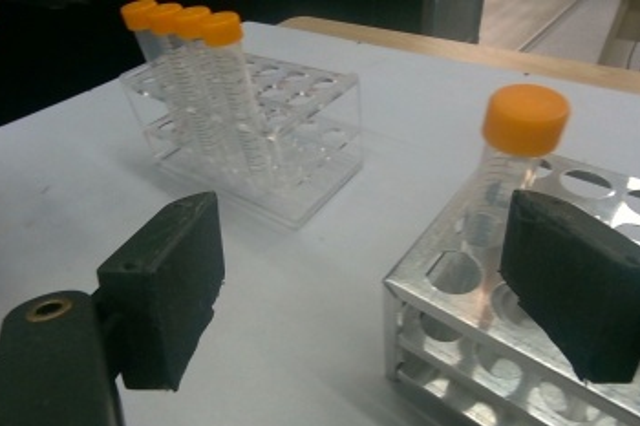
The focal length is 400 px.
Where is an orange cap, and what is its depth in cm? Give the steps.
Location: (527, 114)
Endpoints: (489, 110), (561, 129)
Span in the image = sqrt((561 - 489)^2 + (129 - 110)^2) = 74 px
True span ≈ 1.9 cm
Depth = focal length * true span / span in the image = 400 * 1.9 / 74 = 10.3 cm
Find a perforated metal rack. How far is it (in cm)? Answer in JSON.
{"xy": [523, 388], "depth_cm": 13.4}
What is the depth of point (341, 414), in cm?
17.5
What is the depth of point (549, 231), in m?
0.085
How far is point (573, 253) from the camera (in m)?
0.079
